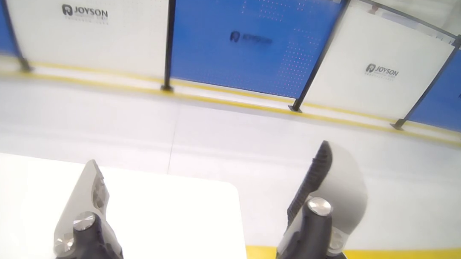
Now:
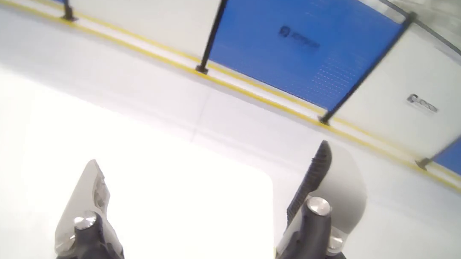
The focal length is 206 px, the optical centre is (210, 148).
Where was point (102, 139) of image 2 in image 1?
[60, 191]
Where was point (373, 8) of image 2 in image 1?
out of view
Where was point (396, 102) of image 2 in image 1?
[357, 75]
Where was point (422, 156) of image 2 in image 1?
[396, 118]
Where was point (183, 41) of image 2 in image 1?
[143, 66]
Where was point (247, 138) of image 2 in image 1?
[224, 144]
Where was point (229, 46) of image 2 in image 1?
[187, 61]
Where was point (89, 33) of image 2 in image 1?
[48, 79]
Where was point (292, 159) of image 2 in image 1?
[273, 154]
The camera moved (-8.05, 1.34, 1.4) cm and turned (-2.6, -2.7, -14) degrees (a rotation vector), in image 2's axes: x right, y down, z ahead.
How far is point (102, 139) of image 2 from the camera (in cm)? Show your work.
In image 1: (60, 191)
Lens distortion: too large to triangulate
Depth ≈ 41.5 cm
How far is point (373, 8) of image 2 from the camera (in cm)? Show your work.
In image 1: out of view, so can't triangulate
Depth ≈ 153.6 cm
